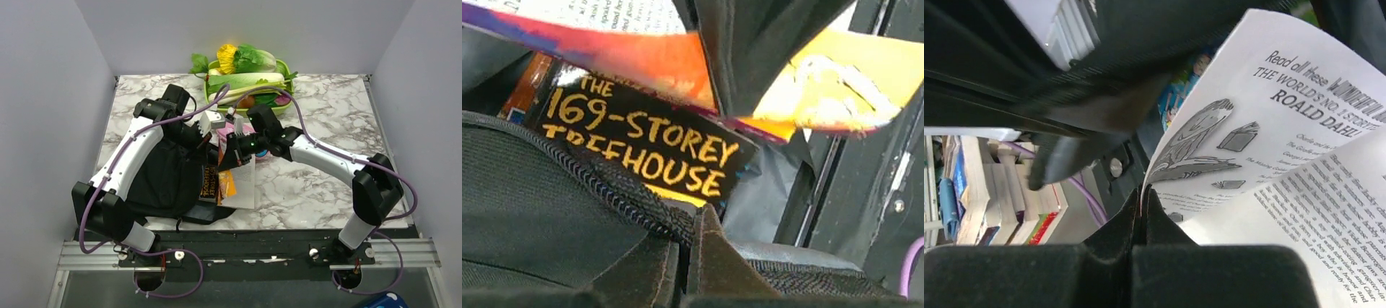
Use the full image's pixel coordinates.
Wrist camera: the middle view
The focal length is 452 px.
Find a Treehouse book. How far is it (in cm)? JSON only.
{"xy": [645, 146], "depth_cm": 27.0}
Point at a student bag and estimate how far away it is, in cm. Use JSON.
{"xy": [478, 209], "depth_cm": 17.7}
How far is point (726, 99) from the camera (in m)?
0.150
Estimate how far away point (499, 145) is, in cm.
16.8
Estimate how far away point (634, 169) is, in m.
0.271
